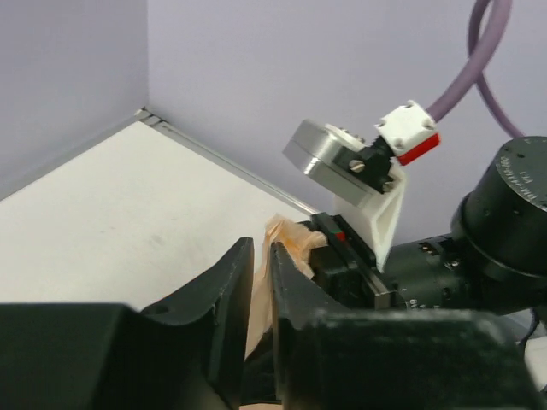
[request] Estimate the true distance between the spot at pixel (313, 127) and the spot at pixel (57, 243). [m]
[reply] 0.531 m
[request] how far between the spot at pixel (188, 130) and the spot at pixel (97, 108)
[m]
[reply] 0.204 m
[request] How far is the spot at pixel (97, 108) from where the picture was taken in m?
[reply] 0.685 m
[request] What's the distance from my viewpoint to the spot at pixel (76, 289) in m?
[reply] 0.495 m
